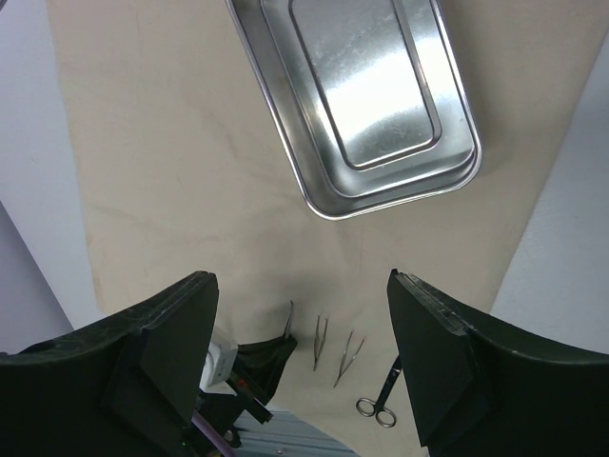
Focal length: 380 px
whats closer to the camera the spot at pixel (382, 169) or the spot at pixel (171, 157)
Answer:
spot at pixel (382, 169)
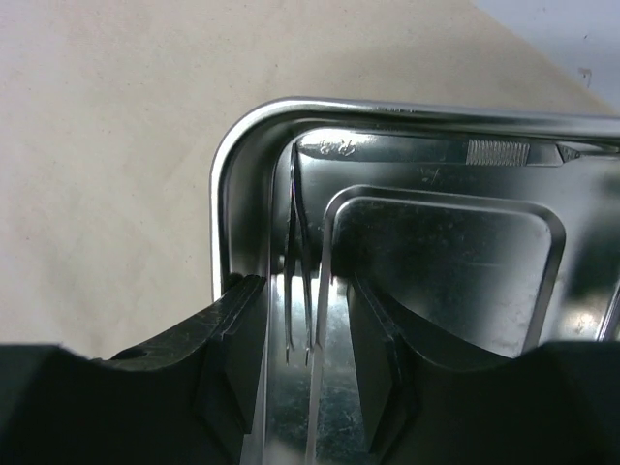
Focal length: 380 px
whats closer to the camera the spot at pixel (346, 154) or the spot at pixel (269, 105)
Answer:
spot at pixel (269, 105)
